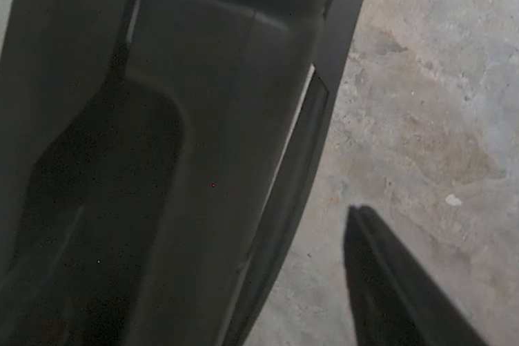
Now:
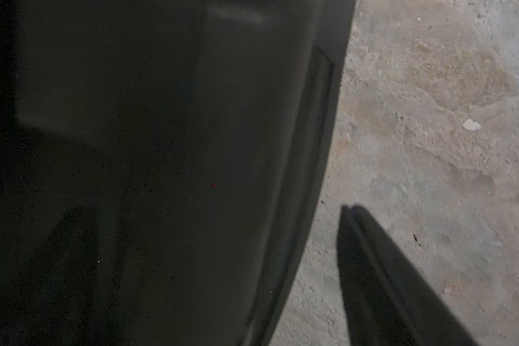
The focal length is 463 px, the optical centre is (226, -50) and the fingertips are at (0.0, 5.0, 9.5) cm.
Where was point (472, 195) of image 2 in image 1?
[450, 270]
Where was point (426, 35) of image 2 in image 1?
[417, 109]
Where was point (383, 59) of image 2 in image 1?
[377, 125]
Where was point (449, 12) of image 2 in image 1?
[440, 91]
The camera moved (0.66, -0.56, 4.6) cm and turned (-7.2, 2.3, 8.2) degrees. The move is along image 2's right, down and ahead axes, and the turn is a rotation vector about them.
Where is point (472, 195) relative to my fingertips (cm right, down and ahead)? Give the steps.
Match in image 1: (450, 270)
Lens distortion: small, but non-square pixels can throw off triangulation
Estimated depth ≈ 27.8 cm
Right of the camera ≈ 14.8 cm
Down from the camera ≈ 13.7 cm
From the fingertips = (right, down, depth) − fingertips = (14.8, 13.7, 27.8) − (0.0, 5.0, 9.5) = (14.8, 8.7, 18.3) cm
Between the fingers? no
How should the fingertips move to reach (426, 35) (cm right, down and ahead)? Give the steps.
Match in image 1: (417, 109)
Lens distortion: small
With the camera's turn undone = (417, 109) rotated by (7.2, -2.3, -8.2) degrees = (406, 19)
Disparity in x = 406 − 426 = -20 px
Pixels from centre = 406 − 226 = 180 px
Depth = (focal length × move right − pixels from centre × move ahead) ÷ disparity = (463 × 0.66 − 180 × 4.6) ÷ (-20) = (305.58 − 828) ÷ (-20) = -522.42 ÷ (-20) = 26.1 cm
Right of the camera ≈ 11.3 cm
Down from the camera ≈ 4.5 cm
From the fingertips = (right, down, depth) − fingertips = (11.3, 4.5, 26.1) − (0.0, 5.0, 9.5) = (11.3, -0.5, 16.6) cm
Between the fingers? no
